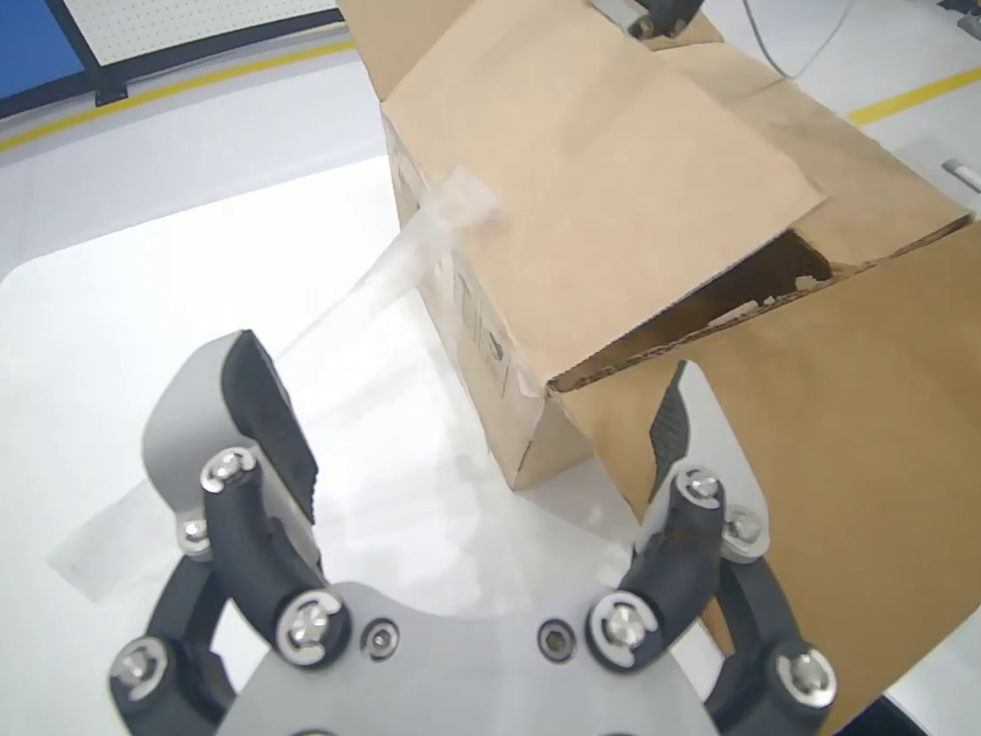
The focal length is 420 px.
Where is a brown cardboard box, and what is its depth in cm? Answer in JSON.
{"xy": [917, 326], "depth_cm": 16.6}
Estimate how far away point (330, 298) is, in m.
0.394
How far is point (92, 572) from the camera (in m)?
0.268
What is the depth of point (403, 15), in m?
0.303
